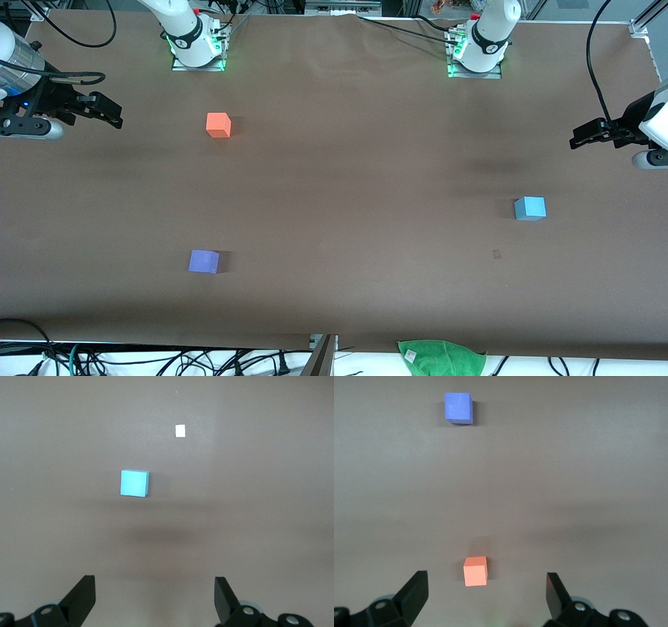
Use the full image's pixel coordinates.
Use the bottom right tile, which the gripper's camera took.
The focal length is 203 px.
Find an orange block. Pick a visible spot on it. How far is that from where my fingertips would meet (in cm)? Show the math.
Where the fingertips would meet: pixel (489, 575), depth: about 16.4 cm
Orange block: pixel (476, 571), depth: about 57.8 cm
Forward = object depth - fingertip depth = 57.8 - 16.4 = 41.4 cm
Right of the fingertips: about -6.4 cm
Down from the fingertips: about 13.8 cm
Straight-line distance = sqrt(forward^2 + right^2 + down^2) = sqrt(41.4^2 + (-6.4)^2 + 13.8^2) = 44.1 cm
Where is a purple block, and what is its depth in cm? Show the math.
Position in the image: (458, 408)
Edges: (458, 393), (458, 423)
Size in pixels = 423 - 393 = 30 px
True size: about 7.1 cm
Depth = focal length * true size / size in pixels = 203 * 7.1 / 30 = 48.0 cm
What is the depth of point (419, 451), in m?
0.561
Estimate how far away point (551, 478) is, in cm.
58.5
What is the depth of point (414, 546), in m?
0.616
